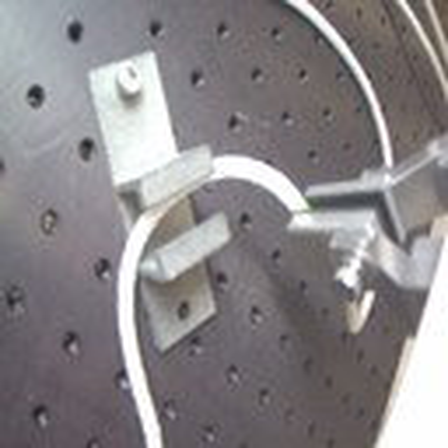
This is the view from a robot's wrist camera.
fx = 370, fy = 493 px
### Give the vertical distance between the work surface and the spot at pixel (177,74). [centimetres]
Its height is 0.0 centimeters.

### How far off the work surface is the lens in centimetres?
It's 13.5 centimeters up.

